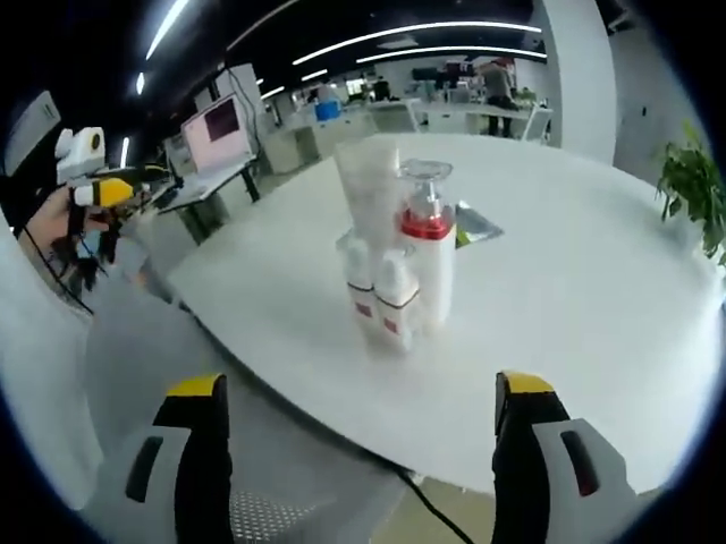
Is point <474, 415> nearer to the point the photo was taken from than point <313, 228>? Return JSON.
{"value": true}

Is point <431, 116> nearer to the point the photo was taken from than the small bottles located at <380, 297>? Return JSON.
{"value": false}

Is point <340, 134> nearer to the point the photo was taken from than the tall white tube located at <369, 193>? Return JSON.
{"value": false}

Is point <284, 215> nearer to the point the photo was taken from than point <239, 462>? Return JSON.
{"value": false}

